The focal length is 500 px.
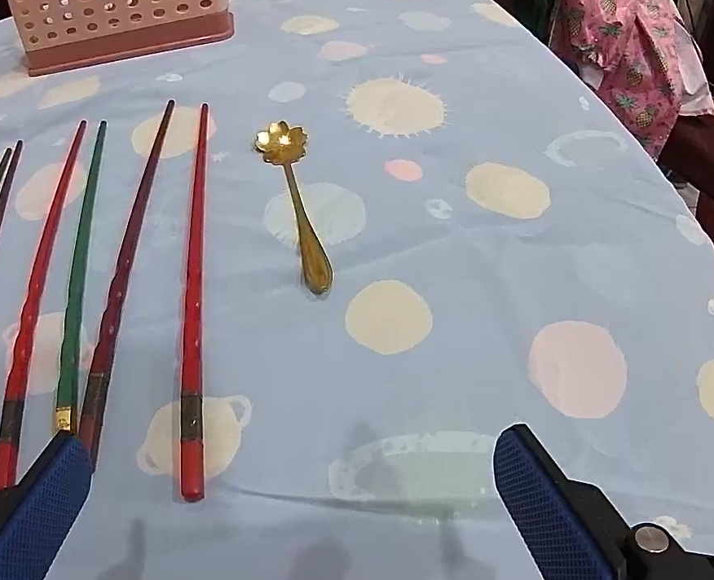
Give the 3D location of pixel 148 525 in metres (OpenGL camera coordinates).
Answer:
(-0.069, -0.081, -0.149)

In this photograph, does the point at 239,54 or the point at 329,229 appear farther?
the point at 239,54

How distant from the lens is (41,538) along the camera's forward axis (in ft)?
0.244

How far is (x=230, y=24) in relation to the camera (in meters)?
0.369

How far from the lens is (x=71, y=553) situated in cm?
13.8

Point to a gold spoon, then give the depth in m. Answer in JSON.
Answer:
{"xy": [300, 205], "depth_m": 0.246}

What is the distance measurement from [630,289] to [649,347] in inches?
1.29

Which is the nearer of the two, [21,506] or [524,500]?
[21,506]

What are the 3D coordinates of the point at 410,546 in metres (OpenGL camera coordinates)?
(0.020, -0.084, -0.152)

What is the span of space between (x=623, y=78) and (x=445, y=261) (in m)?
0.913

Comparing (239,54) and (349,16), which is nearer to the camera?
(239,54)

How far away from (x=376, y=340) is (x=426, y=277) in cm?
4.0

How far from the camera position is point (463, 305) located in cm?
21.3

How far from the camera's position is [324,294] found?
213mm

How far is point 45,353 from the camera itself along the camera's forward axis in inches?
7.33

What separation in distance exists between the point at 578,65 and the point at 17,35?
3.102ft

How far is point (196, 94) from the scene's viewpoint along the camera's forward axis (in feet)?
1.015

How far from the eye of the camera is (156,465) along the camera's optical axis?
16.3cm
